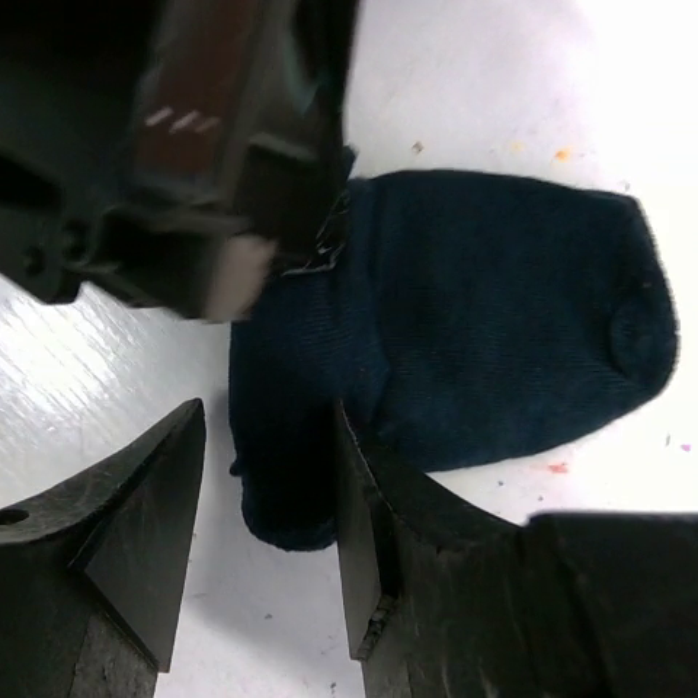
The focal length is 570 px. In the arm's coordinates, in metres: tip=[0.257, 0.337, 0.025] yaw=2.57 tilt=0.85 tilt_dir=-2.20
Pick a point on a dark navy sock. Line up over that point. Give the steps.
Dark navy sock: at (492, 316)
Going straight down, the gripper lands at: (264, 416)
Gap right in the image: about 0.061 m
Gap up in the image: about 0.026 m
Image right, in the arm's axes = (cos(yaw), sin(yaw)) = (cos(2.57), sin(2.57)) = (-0.841, 0.541)
Image up, in the arm's axes = (-sin(yaw), cos(yaw)) = (-0.541, -0.841)
Move = gap right * image right + gap up * image up = 0.061 * (-0.841, 0.541) + 0.026 * (-0.541, -0.841) = (-0.065, 0.011) m
Goal = tip + move = (0.257, 0.337) + (-0.065, 0.011) = (0.192, 0.348) m
Distance to move = sqrt((-0.065)^2 + 0.011^2) = 0.066 m
Lined up to begin with (within 0.02 m)? 0.066 >= 0.02, so no
